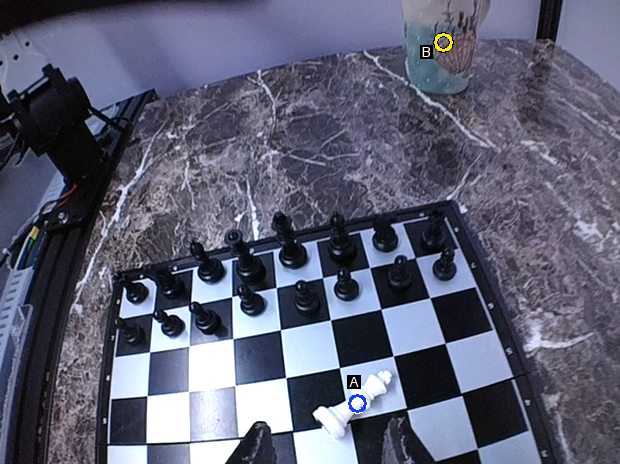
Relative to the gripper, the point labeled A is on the right.
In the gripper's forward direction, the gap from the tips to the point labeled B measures 0.33 metres.
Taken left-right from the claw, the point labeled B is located 0.12 metres right.
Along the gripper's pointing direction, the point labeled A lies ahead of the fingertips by 0.07 metres.
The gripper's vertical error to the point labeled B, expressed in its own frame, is 0.15 metres up.
